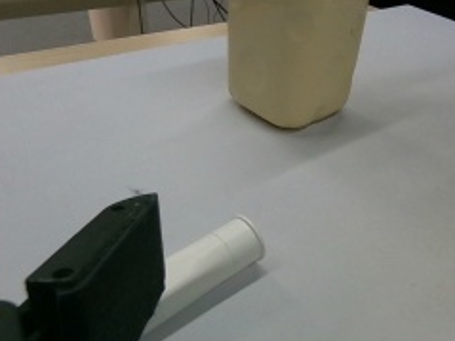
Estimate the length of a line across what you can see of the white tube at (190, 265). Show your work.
Real size ≈ 2.1 cm
Endpoints: (181, 251), (206, 290)
Apparent size = √((206 - 181)² + (290 - 251)²) = 46 px
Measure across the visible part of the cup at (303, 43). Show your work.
Real size ≈ 9.7 cm
Endpoints: (229, 43), (358, 43)
Apparent size = 358 - 229 = 129 px
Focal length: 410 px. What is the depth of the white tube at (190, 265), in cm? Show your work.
Distance = focal length · real size / apparent size = 410 · 2.1 / 46 = 18.7 cm
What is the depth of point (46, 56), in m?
0.445
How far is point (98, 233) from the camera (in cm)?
7.7
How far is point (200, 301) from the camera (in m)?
0.200
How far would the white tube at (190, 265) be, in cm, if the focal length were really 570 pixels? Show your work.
Distance = focal length · real size / apparent size = 570 · 2.1 / 46 = 26.0 cm
